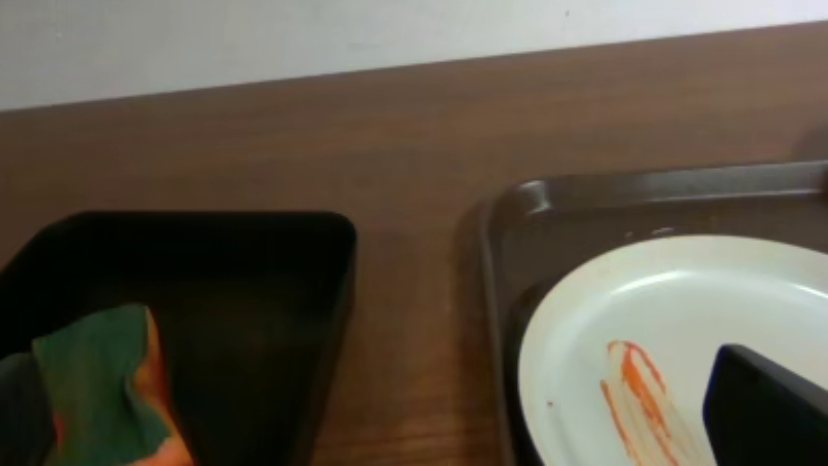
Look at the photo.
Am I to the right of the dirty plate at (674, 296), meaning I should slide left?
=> No
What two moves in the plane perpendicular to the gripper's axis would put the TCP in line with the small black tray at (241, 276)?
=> Left 8.2 centimetres / down 16.2 centimetres
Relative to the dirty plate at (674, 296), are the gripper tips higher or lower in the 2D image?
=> Lower
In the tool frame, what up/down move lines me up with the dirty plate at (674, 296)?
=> Down 13.4 centimetres
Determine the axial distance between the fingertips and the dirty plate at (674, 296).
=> ~19.0 centimetres
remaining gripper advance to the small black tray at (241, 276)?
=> ~24.3 centimetres
